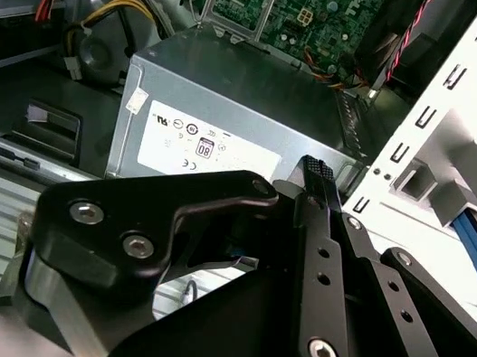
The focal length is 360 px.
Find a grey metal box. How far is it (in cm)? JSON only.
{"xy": [242, 101], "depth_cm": 19.9}
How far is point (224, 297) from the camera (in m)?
0.077
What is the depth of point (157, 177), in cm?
9.5
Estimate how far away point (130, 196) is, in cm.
8.4
